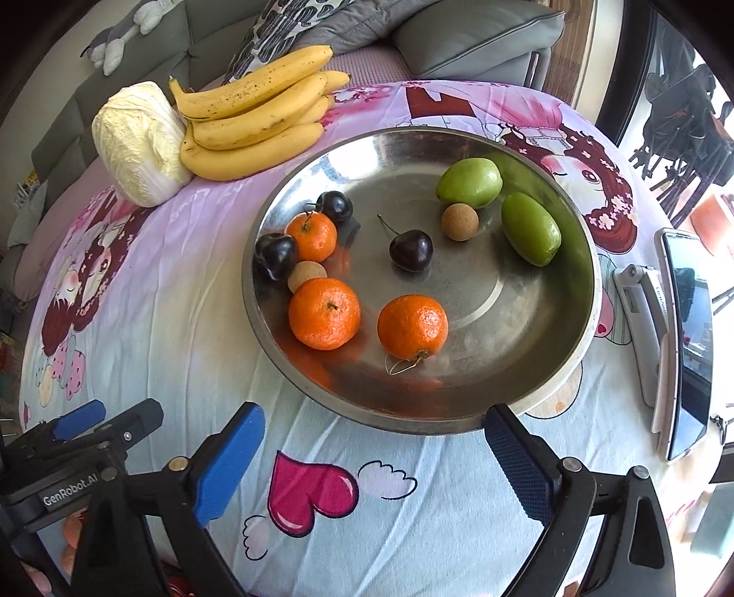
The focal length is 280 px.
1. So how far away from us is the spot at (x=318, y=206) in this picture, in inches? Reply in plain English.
The distance between the lens and the spot at (x=318, y=206) is 7.6 in.
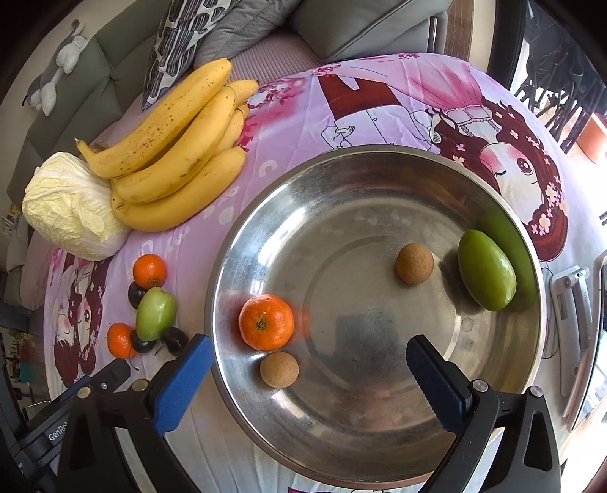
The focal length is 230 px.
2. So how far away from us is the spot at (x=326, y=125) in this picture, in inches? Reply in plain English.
The distance between the lens and the spot at (x=326, y=125) is 8.3 in.
